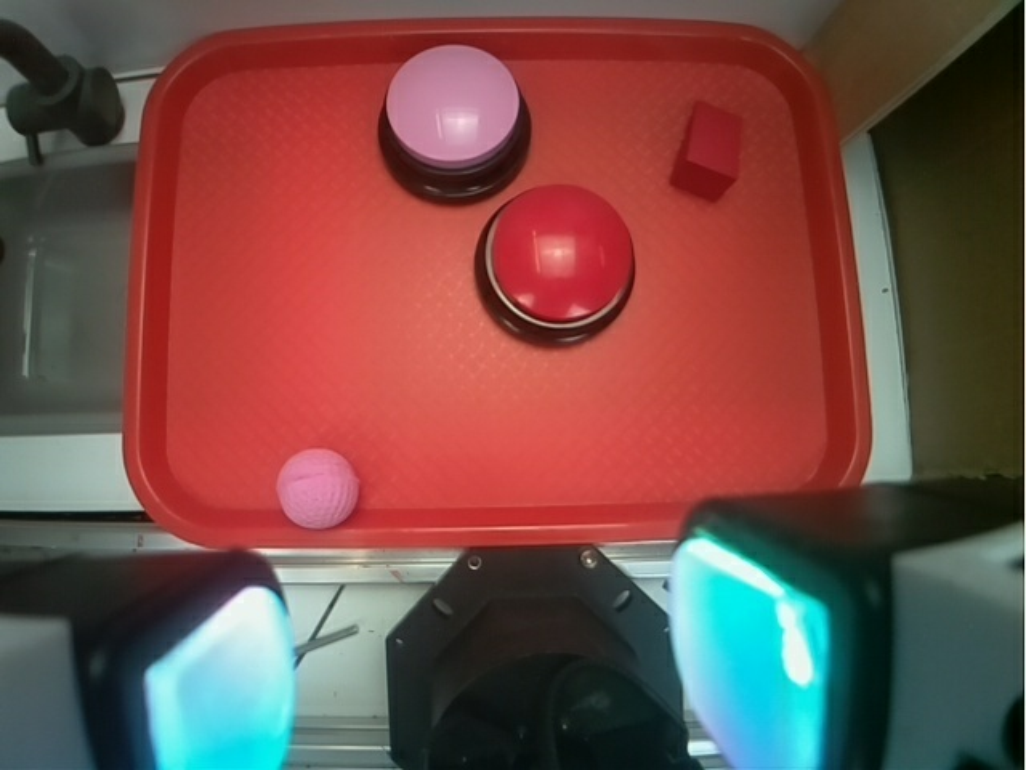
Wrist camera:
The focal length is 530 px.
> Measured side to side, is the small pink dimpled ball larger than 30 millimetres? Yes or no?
yes
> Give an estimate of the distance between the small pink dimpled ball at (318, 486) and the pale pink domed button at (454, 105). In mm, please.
217 millimetres
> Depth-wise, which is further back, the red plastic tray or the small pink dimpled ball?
the red plastic tray
